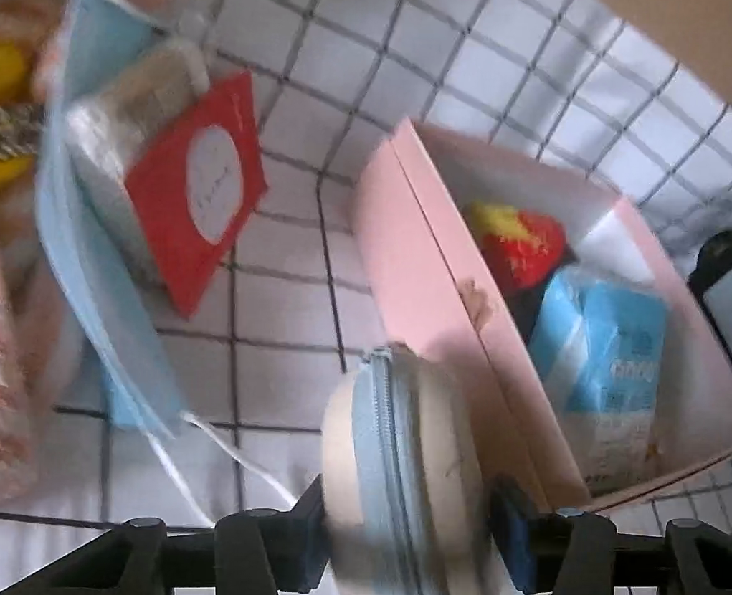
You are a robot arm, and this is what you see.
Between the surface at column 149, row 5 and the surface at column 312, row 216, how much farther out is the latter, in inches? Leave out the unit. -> 4.1
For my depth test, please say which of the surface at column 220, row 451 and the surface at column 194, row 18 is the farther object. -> surface at column 194, row 18
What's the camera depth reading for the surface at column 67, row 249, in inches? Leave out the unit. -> 6.0
